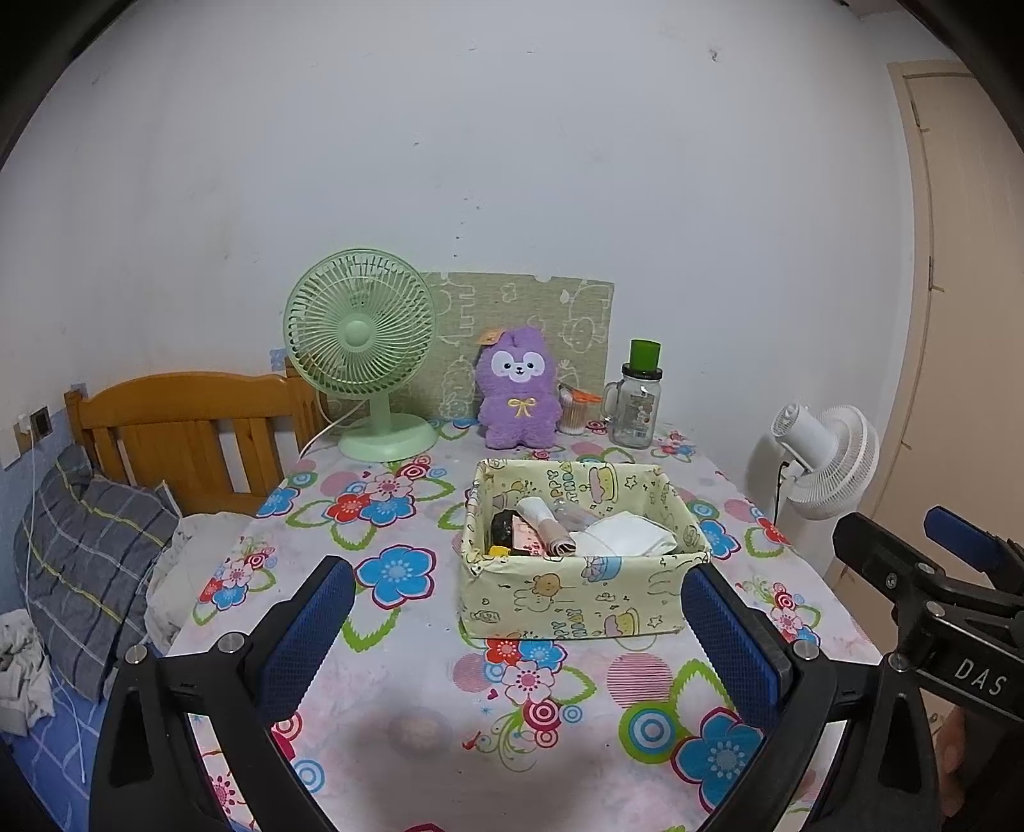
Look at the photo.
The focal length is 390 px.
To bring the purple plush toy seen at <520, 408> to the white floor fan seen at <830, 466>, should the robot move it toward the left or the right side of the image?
Right
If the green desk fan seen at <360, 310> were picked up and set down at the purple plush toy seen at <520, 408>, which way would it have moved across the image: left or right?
Right
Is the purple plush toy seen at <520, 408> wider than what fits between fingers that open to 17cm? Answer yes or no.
No
